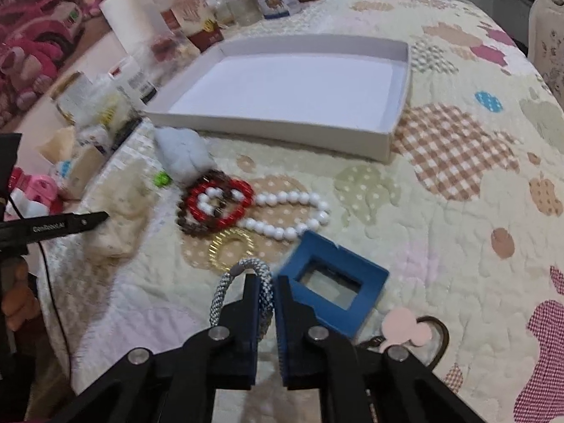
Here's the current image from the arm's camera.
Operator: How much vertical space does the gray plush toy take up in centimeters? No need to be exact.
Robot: 5 centimetres
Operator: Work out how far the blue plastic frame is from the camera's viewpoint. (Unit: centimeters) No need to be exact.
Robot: 16 centimetres
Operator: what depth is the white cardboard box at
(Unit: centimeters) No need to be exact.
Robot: 27 centimetres
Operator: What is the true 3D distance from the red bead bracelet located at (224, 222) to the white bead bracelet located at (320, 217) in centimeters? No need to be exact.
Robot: 8 centimetres
